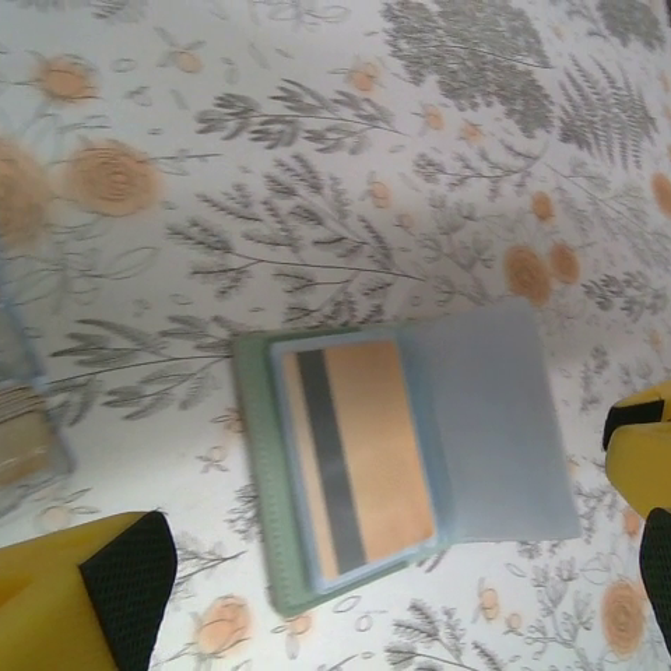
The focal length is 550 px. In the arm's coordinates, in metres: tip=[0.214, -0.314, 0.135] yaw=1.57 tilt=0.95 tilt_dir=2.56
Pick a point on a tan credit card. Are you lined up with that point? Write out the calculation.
Tan credit card: at (357, 450)
Spot straight below the gripper: (193, 521)
Gap right in the picture ≈ 0.064 m
Gap up in the picture ≈ 0.027 m
Picture right, in the arm's axes = (cos(yaw), sin(yaw)) = (cos(1.57), sin(1.57)) = (0.001, 1.000)
Picture up, in the arm's axes = (-sin(yaw), cos(yaw)) = (-1.000, 0.001)
Move = gap right × picture right + gap up × picture up = 0.064 × (0.001, 1.000) + 0.027 × (-1.000, 0.001) = (-0.027, 0.064) m
Target = tip + move = (0.214, -0.314) + (-0.027, 0.064) = (0.187, -0.250) m
Distance to move = √((-0.027)² + 0.064²) = 0.069 m
Lined up (within 0.02 m)? 0.069 ≥ 0.02, so no
